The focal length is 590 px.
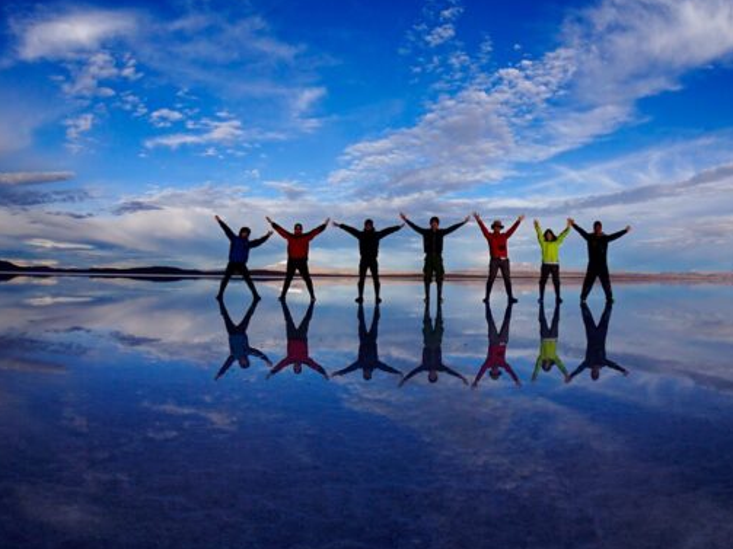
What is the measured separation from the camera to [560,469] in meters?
3.45

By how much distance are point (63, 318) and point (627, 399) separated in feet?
36.7

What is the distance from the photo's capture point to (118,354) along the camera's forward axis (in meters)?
7.69

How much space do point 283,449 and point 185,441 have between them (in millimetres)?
707

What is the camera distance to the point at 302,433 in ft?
14.1

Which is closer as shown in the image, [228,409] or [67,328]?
[228,409]

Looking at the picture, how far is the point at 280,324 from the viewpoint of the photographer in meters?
11.7

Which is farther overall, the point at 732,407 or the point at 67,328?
the point at 67,328

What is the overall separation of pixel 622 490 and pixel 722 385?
344 centimetres

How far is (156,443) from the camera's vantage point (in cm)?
407

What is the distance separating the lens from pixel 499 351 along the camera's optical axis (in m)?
8.00

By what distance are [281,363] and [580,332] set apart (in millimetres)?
5566

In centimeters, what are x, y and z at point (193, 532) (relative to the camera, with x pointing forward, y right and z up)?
(273, -78, -117)

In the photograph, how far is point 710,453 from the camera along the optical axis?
3728 millimetres

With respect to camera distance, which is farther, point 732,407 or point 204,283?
point 204,283

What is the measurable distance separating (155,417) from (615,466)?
3409 mm

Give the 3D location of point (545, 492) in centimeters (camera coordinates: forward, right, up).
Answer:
(310, 96, -117)

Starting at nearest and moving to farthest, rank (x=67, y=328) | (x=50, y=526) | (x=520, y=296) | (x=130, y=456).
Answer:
(x=50, y=526) → (x=130, y=456) → (x=67, y=328) → (x=520, y=296)

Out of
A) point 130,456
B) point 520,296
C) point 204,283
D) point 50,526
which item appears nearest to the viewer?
point 50,526

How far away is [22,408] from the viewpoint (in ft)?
16.6

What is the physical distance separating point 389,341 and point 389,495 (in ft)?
19.9

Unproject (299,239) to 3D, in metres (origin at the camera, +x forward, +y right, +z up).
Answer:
(16.84, -1.86, 0.98)

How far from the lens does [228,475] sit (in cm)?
345
